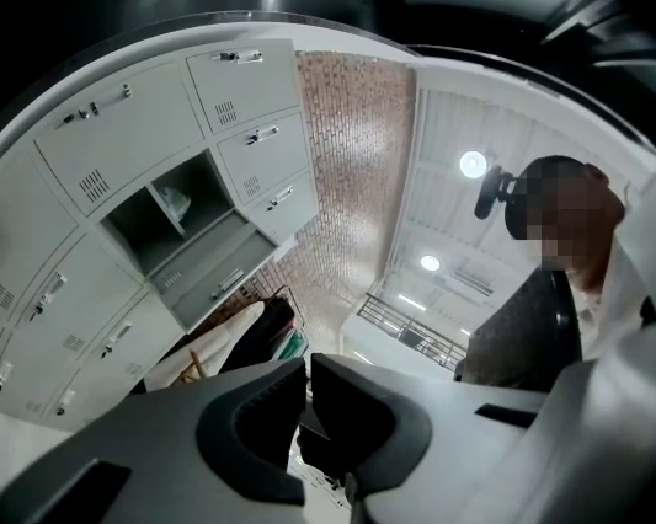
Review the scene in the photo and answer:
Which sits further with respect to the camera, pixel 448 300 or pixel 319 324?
pixel 448 300

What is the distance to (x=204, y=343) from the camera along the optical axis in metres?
1.01

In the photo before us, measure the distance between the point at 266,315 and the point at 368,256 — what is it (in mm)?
3027

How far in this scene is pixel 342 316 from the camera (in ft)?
14.54

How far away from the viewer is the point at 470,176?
2.97 metres

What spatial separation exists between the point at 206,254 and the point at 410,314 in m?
6.03

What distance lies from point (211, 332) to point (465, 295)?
6.01 meters

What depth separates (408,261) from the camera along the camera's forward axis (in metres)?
5.52

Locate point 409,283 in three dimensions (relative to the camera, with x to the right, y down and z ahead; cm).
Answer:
(264.4, 68.8, 580.1)

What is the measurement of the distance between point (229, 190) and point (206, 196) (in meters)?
0.21

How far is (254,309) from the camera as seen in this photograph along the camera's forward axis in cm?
126.6

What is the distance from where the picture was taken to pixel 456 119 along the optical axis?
100.53 inches

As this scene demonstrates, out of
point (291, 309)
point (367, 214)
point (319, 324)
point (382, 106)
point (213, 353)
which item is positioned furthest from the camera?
point (319, 324)

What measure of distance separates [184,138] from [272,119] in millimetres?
359

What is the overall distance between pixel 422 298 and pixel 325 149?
18.576 ft

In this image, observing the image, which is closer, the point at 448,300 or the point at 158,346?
the point at 158,346

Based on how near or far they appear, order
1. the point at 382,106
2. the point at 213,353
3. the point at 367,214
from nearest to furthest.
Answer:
1. the point at 213,353
2. the point at 382,106
3. the point at 367,214

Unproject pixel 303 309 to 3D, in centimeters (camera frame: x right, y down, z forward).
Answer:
(-34.3, 67.2, 254.2)

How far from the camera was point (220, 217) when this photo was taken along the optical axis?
0.63 m

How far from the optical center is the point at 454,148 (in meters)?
2.96

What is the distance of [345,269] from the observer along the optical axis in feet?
10.53

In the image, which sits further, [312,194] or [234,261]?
[312,194]

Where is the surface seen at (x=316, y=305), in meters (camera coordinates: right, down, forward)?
(-0.171, 0.698, 2.890)
